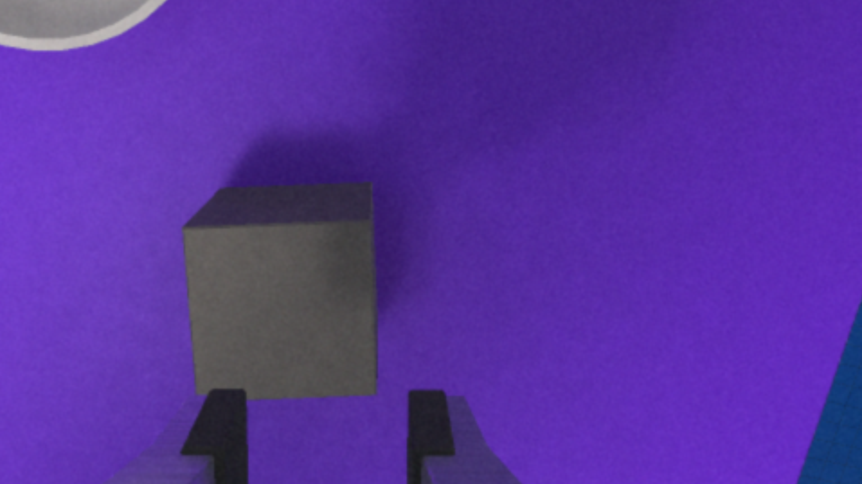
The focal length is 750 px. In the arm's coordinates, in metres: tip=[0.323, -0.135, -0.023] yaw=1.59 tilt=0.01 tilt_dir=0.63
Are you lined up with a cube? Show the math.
Cube: pixel (285, 292)
Spot straight below the gripper: (344, 325)
Offset right in the picture ~ -0.015 m
Offset up in the picture ~ 0.009 m
Picture right, in the arm's axes = (cos(yaw), sin(yaw)) = (cos(1.59), sin(1.59)) = (-0.019, 1.000)
Picture up, in the arm's axes = (-sin(yaw), cos(yaw)) = (-1.000, -0.019)
Move = offset right * picture right + offset up * picture up = -0.015 * (-0.019, 1.000) + 0.009 * (-1.000, -0.019) = (-0.009, -0.015) m
Target = tip + move = (0.323, -0.135) + (-0.009, -0.015) = (0.314, -0.150) m
Distance to move = sqrt((-0.009)**2 + (-0.015)**2) = 0.017 m
Lined up (within 0.02 m)? 0.017 < 0.02, so yes
